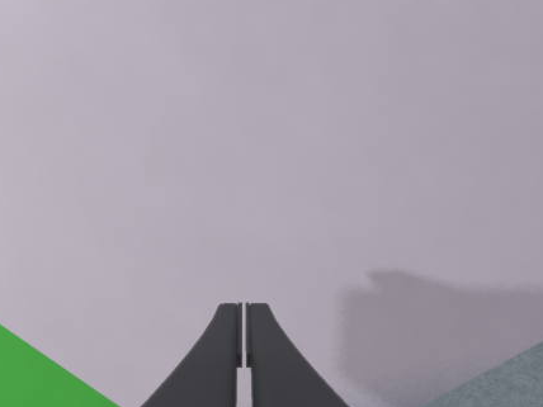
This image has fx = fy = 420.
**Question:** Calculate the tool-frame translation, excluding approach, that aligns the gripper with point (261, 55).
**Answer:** right: 0 inches and up: 3 inches

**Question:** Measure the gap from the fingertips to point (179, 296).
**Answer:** 5 inches

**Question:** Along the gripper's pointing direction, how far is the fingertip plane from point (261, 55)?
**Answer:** 3 inches

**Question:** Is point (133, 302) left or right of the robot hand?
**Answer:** left

